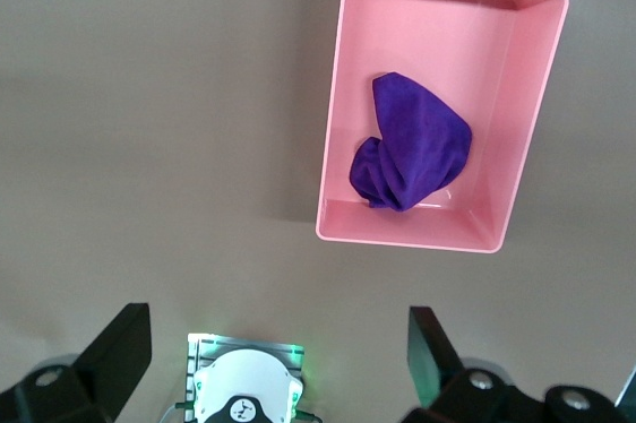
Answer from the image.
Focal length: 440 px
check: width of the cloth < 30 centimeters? yep
